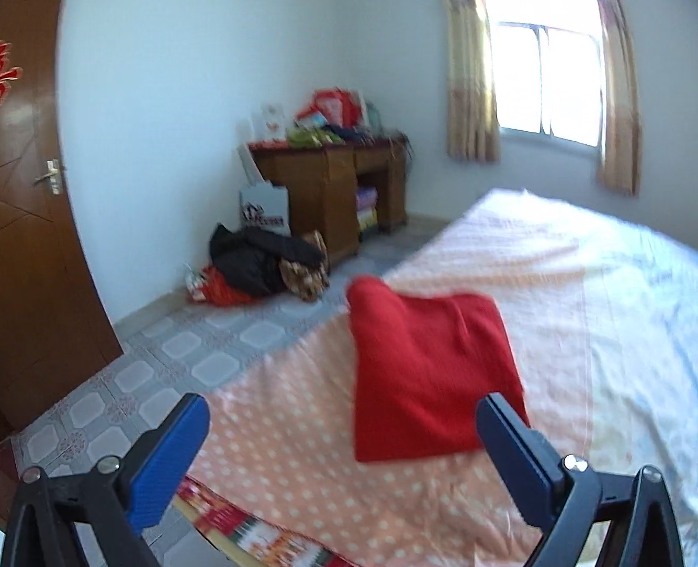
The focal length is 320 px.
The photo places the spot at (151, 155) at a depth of 1.27 m.
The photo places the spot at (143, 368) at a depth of 1.13 m.
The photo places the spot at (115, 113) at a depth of 1.03 m.
